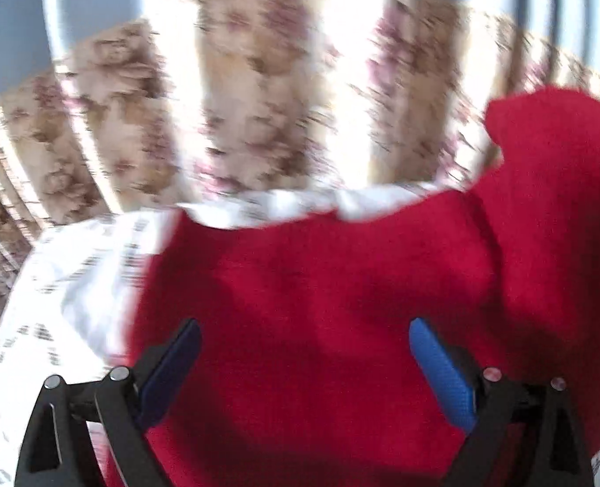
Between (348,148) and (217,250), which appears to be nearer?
(217,250)

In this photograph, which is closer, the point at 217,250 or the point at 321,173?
the point at 217,250

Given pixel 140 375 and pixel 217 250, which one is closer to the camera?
pixel 140 375

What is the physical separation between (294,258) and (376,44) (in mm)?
279

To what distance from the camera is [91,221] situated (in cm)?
29.8

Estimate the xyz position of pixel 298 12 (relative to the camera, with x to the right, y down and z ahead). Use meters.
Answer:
(-0.004, -0.336, 0.289)

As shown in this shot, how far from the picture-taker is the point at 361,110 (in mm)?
336

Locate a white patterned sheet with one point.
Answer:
(70, 286)

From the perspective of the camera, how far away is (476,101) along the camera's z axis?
314mm

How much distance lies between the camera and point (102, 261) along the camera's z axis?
0.246 metres

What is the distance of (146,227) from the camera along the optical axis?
27.8cm

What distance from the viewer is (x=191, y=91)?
0.984 ft

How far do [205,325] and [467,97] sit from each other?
1.518ft

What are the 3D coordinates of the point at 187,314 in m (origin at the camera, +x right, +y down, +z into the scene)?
(-0.071, 0.045, 0.157)

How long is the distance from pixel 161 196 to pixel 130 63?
28.4 cm

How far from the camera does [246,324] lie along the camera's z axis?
0.162 meters

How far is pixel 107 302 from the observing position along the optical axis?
21.1 cm

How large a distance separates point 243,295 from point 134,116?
16.47 inches

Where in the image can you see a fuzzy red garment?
(347,286)
